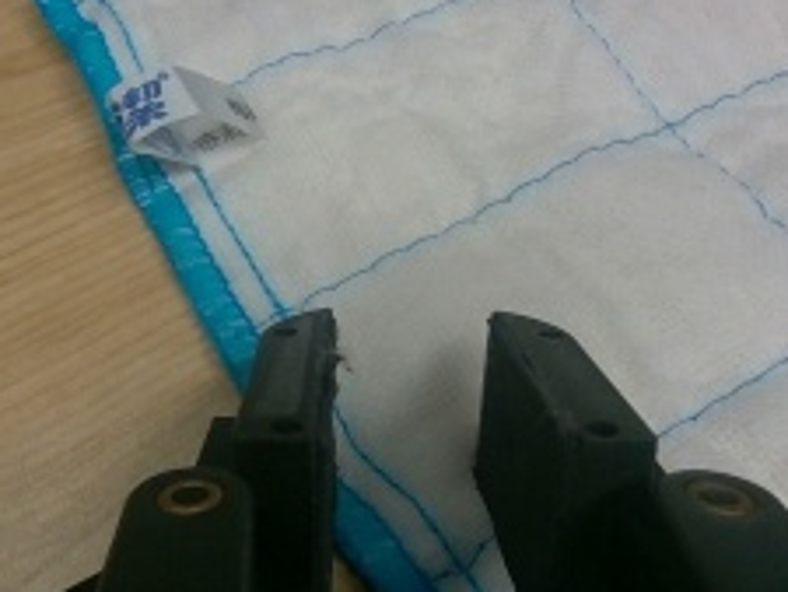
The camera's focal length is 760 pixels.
If the cloth near (709, 148) were picked up and set down at the small tag, which way would it have moved across the image: left or right?
Answer: left
Is the small tag wider than 1 cm in width?
Answer: yes
